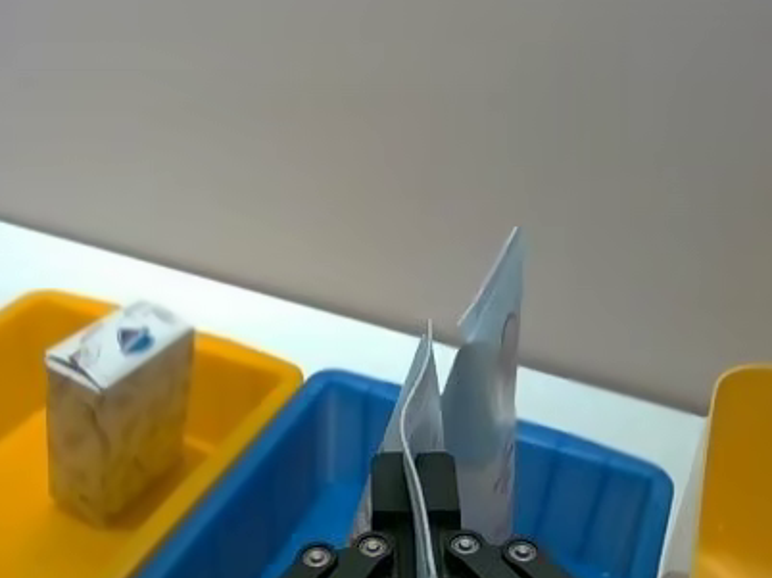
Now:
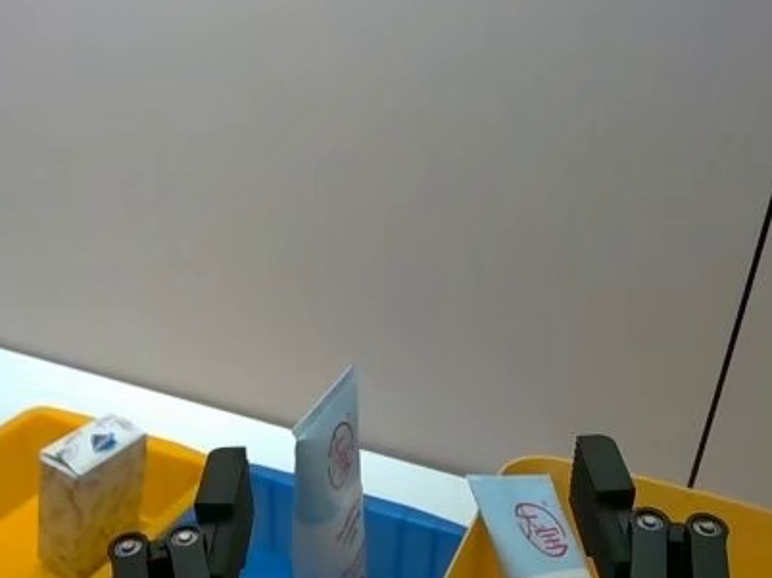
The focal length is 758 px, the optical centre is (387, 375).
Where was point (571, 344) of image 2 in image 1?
[765, 211]
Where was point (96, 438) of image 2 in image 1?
[125, 335]
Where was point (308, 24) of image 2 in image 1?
out of view
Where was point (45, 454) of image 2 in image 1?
[53, 357]
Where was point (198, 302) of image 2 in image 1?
[245, 157]
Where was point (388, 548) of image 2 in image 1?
[532, 488]
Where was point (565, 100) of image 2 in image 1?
out of view
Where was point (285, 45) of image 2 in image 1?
out of view
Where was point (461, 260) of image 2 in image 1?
[620, 90]
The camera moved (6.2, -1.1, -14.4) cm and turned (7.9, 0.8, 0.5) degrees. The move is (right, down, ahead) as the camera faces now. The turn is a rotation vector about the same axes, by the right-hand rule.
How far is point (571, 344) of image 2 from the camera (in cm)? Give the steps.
In image 1: (765, 211)
Lens distortion: small
Corrected for the turn = (765, 211) rotated by (-7.9, -0.8, -0.5) degrees = (744, 315)
Parallax in x = 744 - 571 = 173 px
Pixels from centre = 744 - 387 = 357 px
Depth = (focal length * move right - pixels from centre * move ahead) / parallax = (758 * 6.2 - 357 * (-14.4)) / 173 = (4699.6 - (-5140.8)) / 173 = 9840.4 / 173 = 56.9 cm
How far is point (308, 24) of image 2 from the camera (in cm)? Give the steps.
In image 1: out of view, so can't triangulate
Depth by eye: about 53.4 cm
